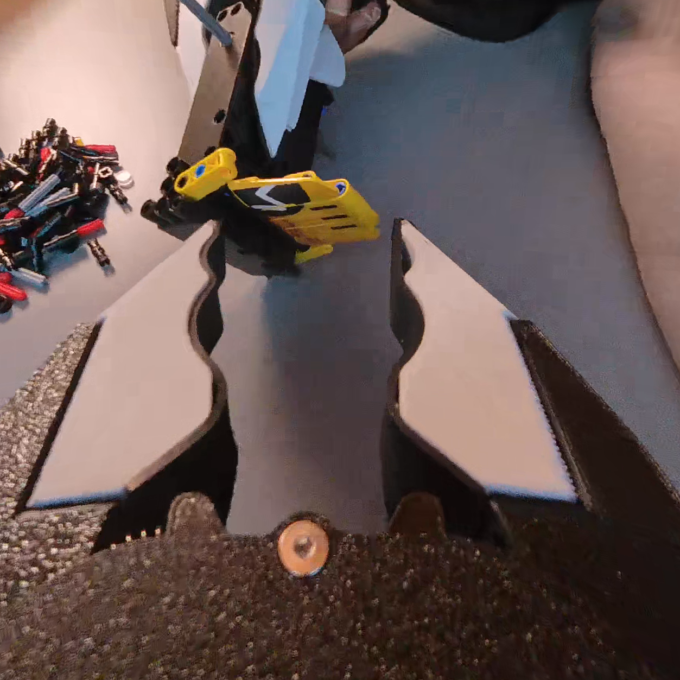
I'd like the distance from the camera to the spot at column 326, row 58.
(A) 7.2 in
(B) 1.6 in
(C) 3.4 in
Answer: (A) 7.2 in
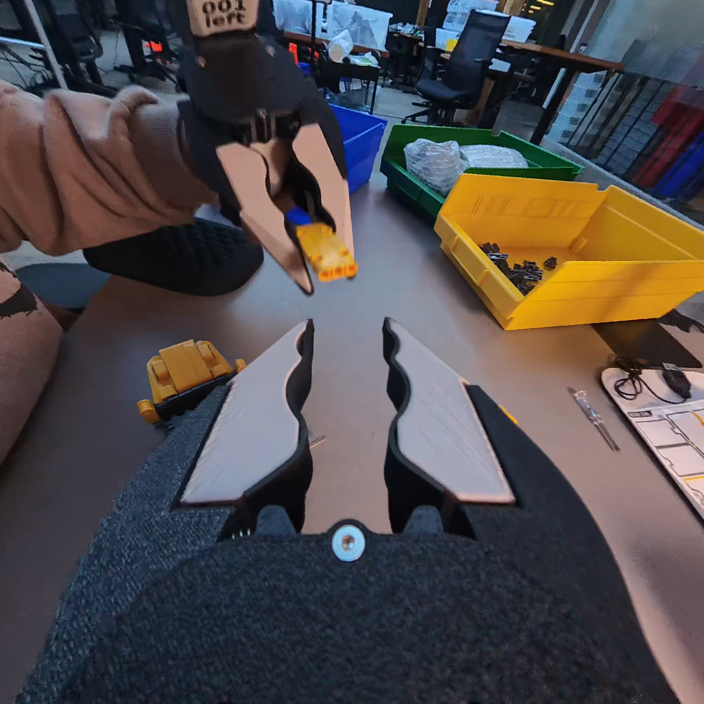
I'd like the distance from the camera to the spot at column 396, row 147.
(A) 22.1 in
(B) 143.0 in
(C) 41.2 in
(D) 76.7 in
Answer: (A) 22.1 in
